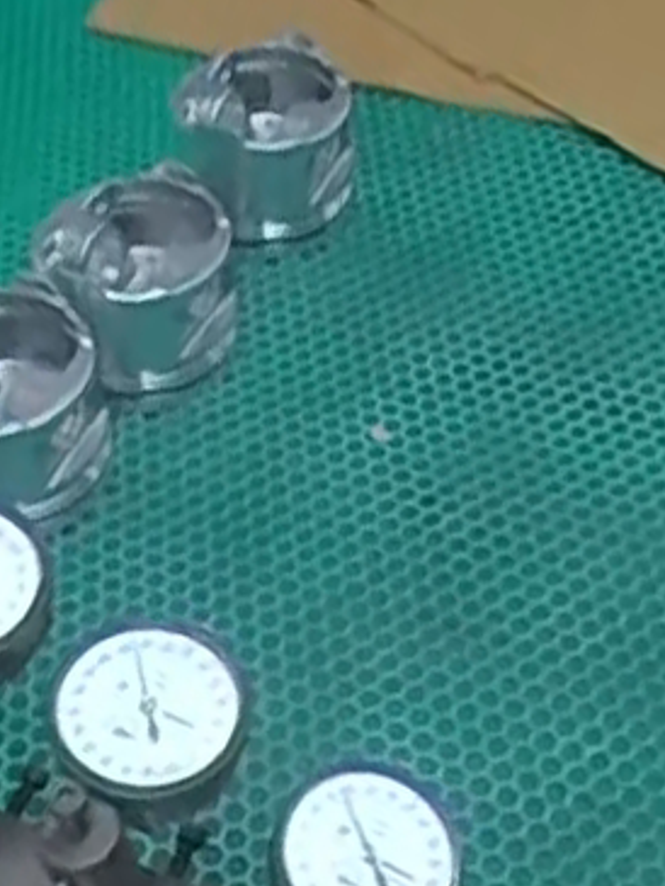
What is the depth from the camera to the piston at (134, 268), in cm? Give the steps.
Edges: (137, 172), (137, 397)
True span across the view ~ 12.1 cm
Span in the image = 397 - 172 = 225 px
Focal length ~ 1400 px
Distance = focal length * true span / span in the image = 1400 * 12.1 / 225 = 75.3 cm
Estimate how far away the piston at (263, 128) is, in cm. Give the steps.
Edges: (271, 39), (271, 245)
True span across the view ~ 12.4 cm
Span in the image = 245 - 39 = 206 px
Distance = focal length * true span / span in the image = 1400 * 12.4 / 206 = 84.3 cm
